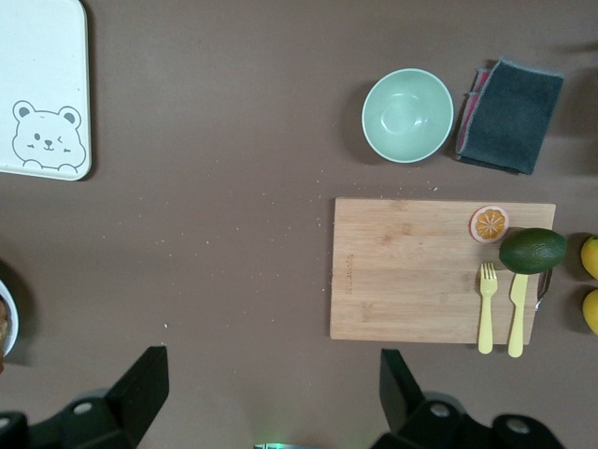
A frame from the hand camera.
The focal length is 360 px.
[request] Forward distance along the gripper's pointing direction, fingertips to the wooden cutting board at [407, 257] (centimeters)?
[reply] 39.4 centimeters
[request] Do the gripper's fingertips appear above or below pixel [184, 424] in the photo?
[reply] above
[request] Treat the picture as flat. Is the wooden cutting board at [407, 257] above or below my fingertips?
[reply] above
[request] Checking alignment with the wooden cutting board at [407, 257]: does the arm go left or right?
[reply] right
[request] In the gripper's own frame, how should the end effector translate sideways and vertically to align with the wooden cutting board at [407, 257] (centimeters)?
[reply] right 18.1 centimeters and down 3.5 centimeters
